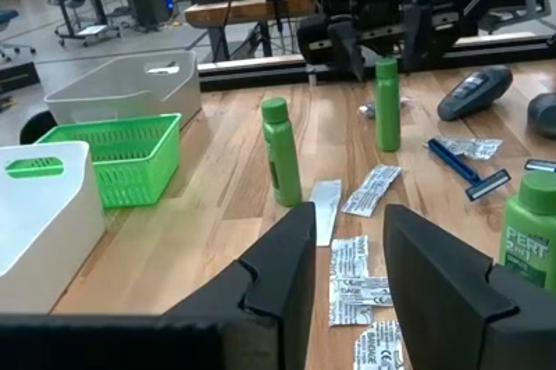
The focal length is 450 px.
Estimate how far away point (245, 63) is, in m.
0.815
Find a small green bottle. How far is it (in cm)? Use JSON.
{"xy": [385, 66], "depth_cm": 45.1}
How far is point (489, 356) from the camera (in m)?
0.057
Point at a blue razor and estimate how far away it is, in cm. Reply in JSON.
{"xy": [488, 184], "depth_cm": 39.1}
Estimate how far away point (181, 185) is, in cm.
48.0
